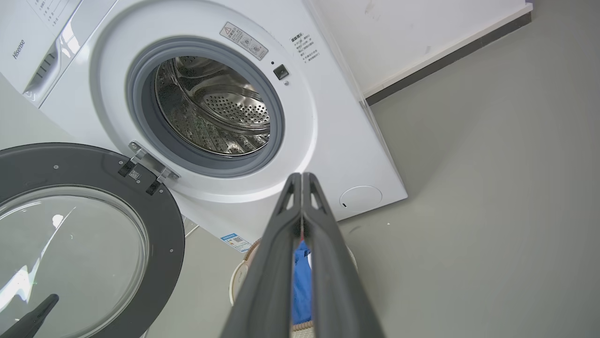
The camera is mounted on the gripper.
depth at the door at pixel <159, 225>:
561 mm
measured distance the door at pixel <159, 225> to point <393, 180>:
593 mm
point <499, 204> → point <142, 135> length:
852 mm
more remote of point <443, 23> and point <97, 155>:
point <443, 23>
distance camera to point <185, 65>:
794 mm
point <393, 180> depth:
586 mm
